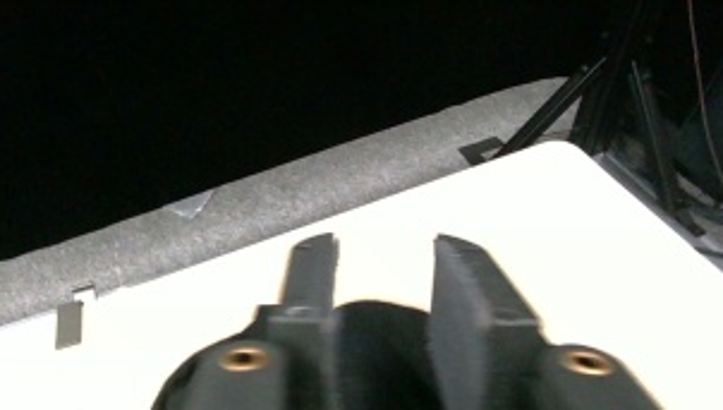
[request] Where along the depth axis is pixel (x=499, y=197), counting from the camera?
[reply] 50.6 centimetres
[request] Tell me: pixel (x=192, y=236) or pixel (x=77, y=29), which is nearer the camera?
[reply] pixel (x=77, y=29)
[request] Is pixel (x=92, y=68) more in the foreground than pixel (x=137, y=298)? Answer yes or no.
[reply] no
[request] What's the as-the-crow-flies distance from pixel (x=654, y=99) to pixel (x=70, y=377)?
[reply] 138.6 centimetres
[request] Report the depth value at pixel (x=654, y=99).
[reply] 132.7 centimetres
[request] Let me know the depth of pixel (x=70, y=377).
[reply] 39.1 centimetres
